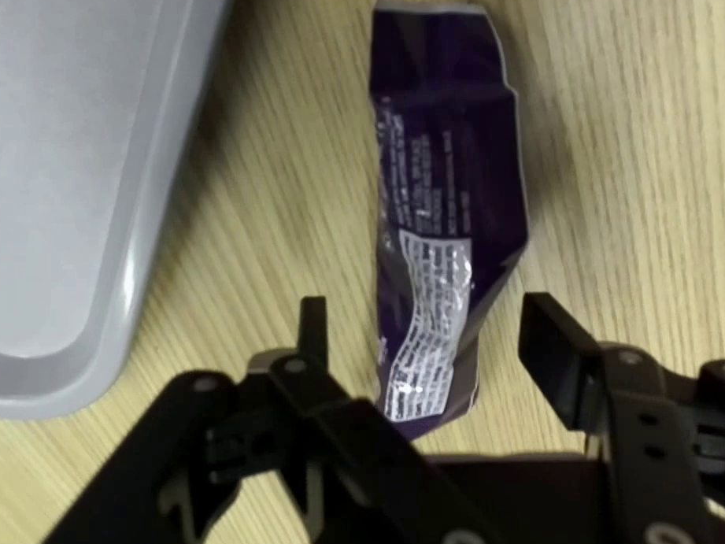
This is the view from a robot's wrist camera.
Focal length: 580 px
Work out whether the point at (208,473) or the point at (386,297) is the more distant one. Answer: point at (386,297)
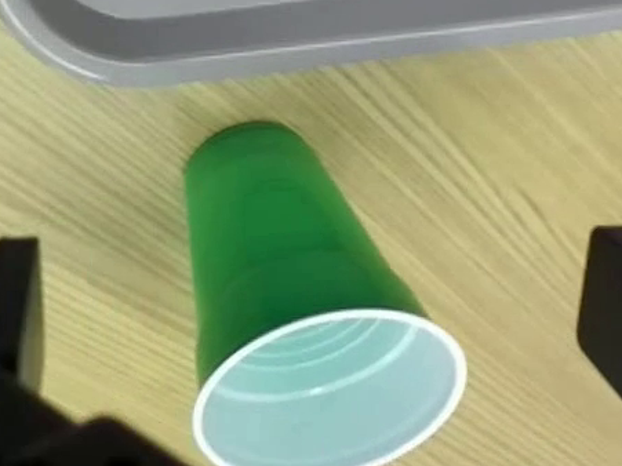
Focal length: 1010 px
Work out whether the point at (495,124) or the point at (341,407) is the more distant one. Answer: point at (495,124)
